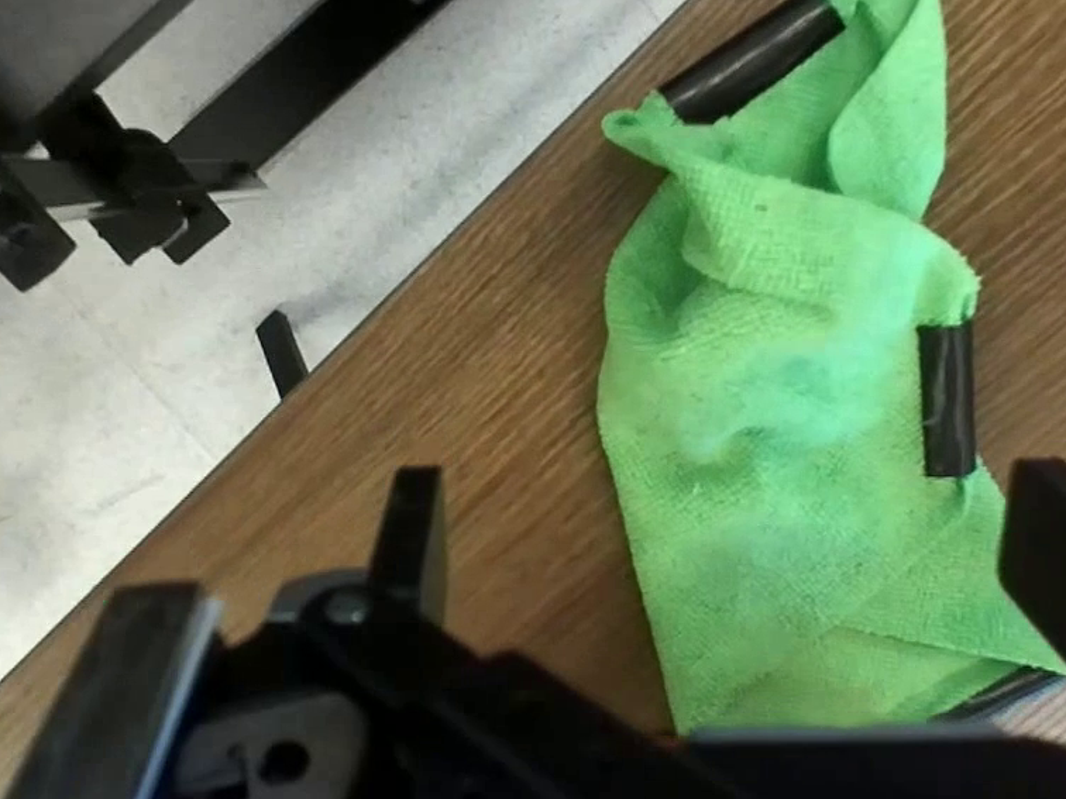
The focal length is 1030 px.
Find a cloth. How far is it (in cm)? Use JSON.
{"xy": [832, 616], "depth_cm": 32.2}
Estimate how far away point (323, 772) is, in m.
0.115
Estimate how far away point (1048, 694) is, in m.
0.332
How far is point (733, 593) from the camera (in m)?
0.319
